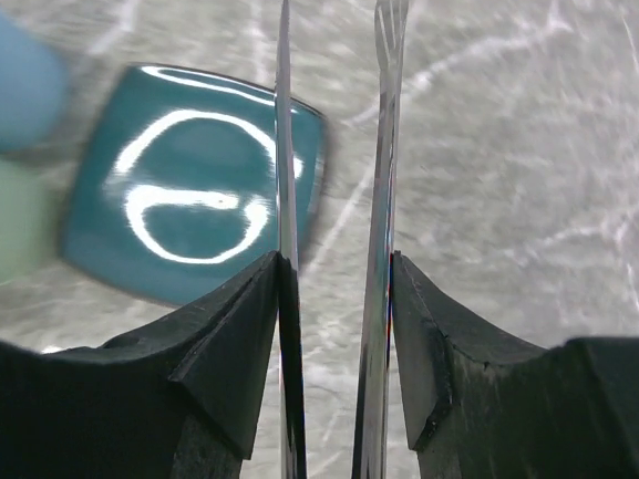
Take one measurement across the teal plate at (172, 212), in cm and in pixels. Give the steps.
True size ~ 18.3 cm
Opposite edges: (155, 298), (210, 73)
Size in the image = sqrt((210 - 155)**2 + (298 - 73)**2) = 232 px
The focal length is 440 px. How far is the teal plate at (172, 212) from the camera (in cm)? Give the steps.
Distance from the camera = focal length * true size / size in the image = 440 * 18.3 / 232 = 34.7 cm
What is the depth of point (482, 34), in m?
0.394
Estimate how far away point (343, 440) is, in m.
0.338
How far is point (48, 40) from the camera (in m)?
0.373
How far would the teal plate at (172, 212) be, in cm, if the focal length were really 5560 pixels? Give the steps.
Distance from the camera = focal length * true size / size in the image = 5560 * 18.3 / 232 = 438.6 cm
